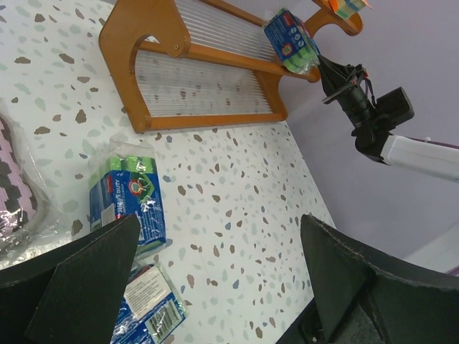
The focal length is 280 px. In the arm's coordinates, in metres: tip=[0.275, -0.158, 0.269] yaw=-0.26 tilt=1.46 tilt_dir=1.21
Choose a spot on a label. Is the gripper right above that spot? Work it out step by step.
Label: at (148, 289)
Where the gripper would land: (72, 292)
Error right in the picture ≈ 0.061 m
Error up in the picture ≈ 0.002 m
Picture right, in the arm's axes = (cos(yaw), sin(yaw)) = (cos(-0.26), sin(-0.26)) = (0.966, -0.257)
Picture up, in the arm's axes = (-sin(yaw), cos(yaw)) = (0.257, 0.966)
Move = error right * picture right + error up * picture up = 0.061 * (0.966, -0.257) + 0.002 * (0.257, 0.966) = (0.059, -0.014) m
Goal = tip + move = (0.275, -0.158) + (0.059, -0.014) = (0.334, -0.172) m
Length of the move = sqrt(0.059^2 + (-0.014)^2) = 0.061 m
Lined up (within 0.02 m)? 0.061 >= 0.02, so no
